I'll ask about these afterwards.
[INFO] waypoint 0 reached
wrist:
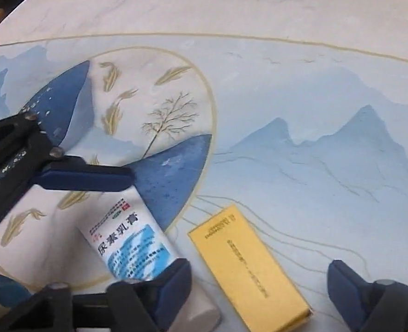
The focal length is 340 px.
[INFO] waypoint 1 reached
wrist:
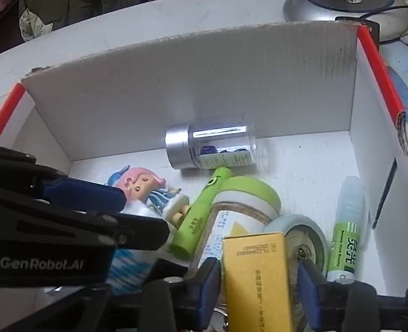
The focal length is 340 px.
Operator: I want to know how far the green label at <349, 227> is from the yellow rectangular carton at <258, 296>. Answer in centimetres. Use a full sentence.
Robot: Measured point to point, the green label at <349, 227> and the yellow rectangular carton at <258, 296> are 10.9 centimetres apart.
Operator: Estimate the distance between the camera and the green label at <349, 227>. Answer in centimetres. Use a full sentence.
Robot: The z-distance from the camera to the green label at <349, 227> is 21.3 centimetres.
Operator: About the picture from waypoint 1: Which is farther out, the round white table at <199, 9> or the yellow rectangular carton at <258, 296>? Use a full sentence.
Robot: Seen from the camera, of the round white table at <199, 9> and the yellow rectangular carton at <258, 296> the further one is the round white table.
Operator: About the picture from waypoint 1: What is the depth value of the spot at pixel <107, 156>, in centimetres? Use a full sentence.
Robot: From the look of it, the spot at pixel <107, 156> is 32.9 centimetres from the camera.
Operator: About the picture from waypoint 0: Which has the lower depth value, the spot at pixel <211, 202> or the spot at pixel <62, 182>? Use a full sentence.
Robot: In the depth comparison of the spot at pixel <211, 202> and the spot at pixel <62, 182>, the closer one is the spot at pixel <62, 182>.
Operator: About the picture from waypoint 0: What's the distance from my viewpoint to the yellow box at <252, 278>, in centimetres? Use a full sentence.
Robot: From where the picture was taken, the yellow box at <252, 278> is about 15.8 centimetres away.
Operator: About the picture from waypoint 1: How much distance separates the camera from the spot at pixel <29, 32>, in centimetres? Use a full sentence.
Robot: The spot at pixel <29, 32> has a depth from the camera of 119.5 centimetres.
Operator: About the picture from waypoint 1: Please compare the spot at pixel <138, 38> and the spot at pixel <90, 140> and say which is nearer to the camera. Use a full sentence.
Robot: Between the spot at pixel <90, 140> and the spot at pixel <138, 38>, the nearer to the camera turns out to be the spot at pixel <90, 140>.
